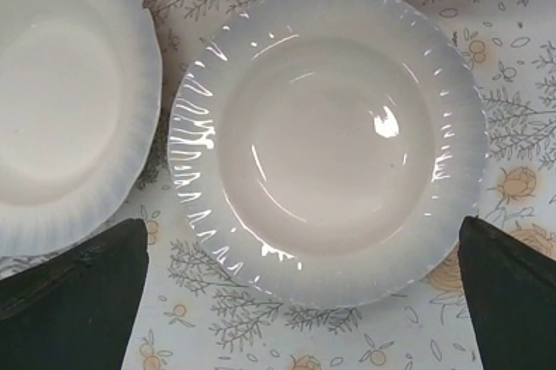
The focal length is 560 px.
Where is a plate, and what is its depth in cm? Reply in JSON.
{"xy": [327, 148], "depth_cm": 33.5}
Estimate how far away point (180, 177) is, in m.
0.327
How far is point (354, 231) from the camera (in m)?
0.324
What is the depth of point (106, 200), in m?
0.334
